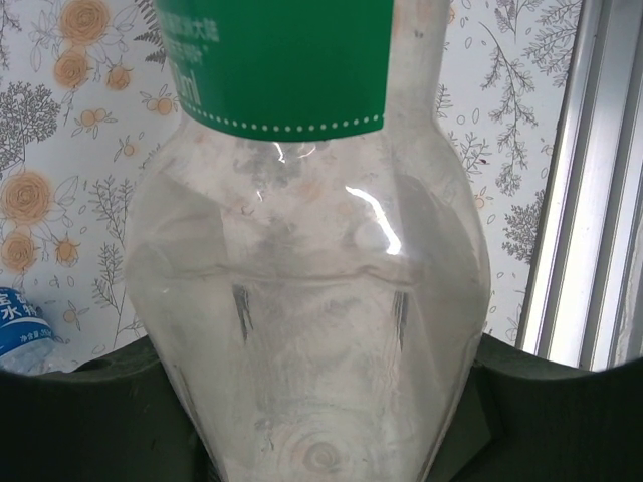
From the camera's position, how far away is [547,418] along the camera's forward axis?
5.4 centimetres

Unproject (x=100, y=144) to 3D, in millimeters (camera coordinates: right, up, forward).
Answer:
(-167, 75, 300)

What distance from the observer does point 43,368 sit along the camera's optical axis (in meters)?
0.29

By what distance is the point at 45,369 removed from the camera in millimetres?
290

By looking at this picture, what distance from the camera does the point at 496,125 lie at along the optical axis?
285mm

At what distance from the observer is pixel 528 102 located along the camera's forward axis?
28.5 centimetres

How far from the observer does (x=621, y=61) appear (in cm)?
28.4

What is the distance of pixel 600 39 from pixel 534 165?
0.11 meters

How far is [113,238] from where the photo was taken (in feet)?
0.97

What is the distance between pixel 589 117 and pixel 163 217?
0.32 metres

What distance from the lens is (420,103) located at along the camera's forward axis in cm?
29.5

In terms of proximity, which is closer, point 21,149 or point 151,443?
point 151,443

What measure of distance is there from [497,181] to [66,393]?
0.29m

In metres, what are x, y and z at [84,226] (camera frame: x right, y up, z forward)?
(-0.177, 0.012, 0.296)

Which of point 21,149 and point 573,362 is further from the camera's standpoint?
point 21,149

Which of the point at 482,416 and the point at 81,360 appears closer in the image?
the point at 482,416

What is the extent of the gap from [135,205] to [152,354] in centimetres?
24.1
